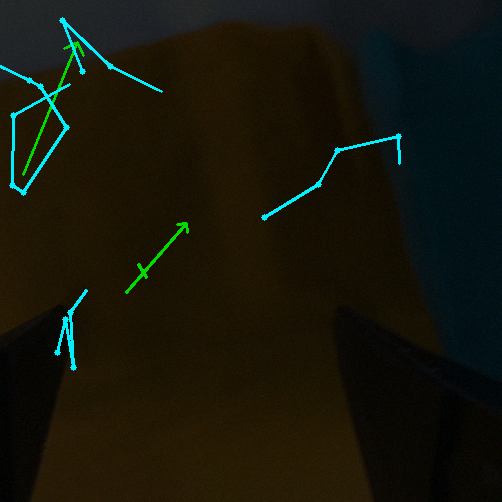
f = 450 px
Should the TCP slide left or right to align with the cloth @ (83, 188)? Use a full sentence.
Relative to the gripper, the cloth @ (83, 188) is on the left.
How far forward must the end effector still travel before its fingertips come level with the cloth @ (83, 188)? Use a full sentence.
The approach depth from the fingertips to the cloth @ (83, 188) is about 29 mm.
